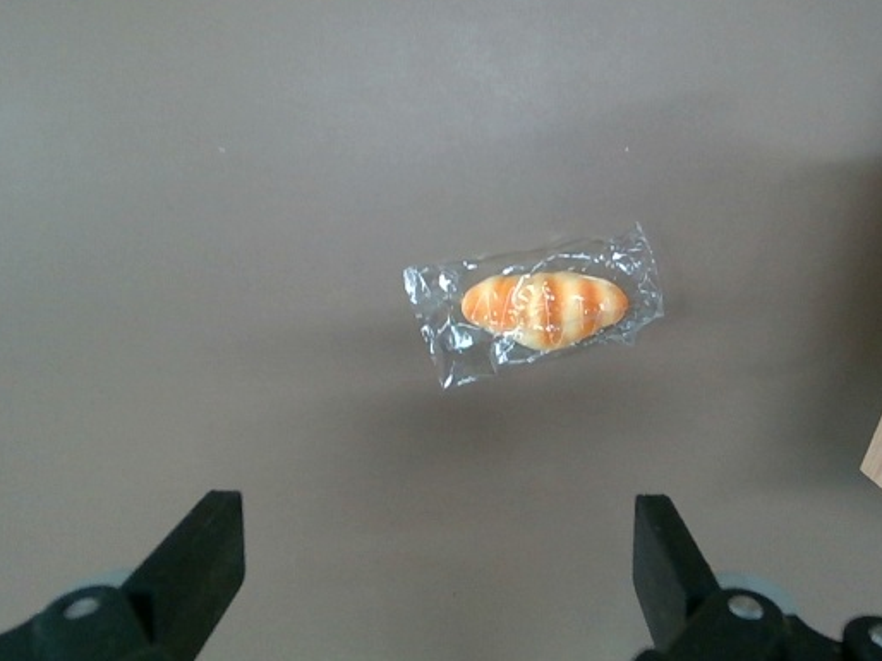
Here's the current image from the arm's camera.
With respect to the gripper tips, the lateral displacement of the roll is 2.4 inches right.
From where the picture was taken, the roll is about 20.4 inches away.
